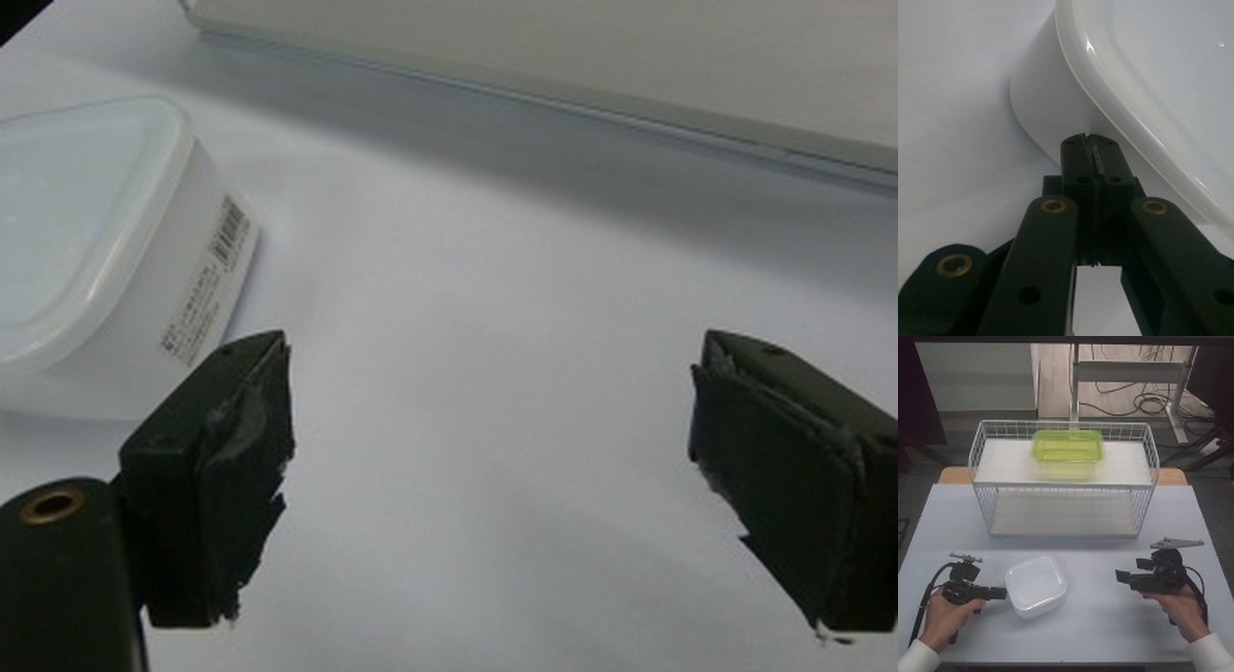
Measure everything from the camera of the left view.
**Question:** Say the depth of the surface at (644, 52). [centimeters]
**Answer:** 23.1cm

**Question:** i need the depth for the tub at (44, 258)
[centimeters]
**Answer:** 19.4cm

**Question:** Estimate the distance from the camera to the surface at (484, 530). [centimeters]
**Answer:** 17.7cm

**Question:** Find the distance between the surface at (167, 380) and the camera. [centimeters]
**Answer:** 21.5cm

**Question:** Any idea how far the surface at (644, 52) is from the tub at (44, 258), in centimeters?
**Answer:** 22.4cm

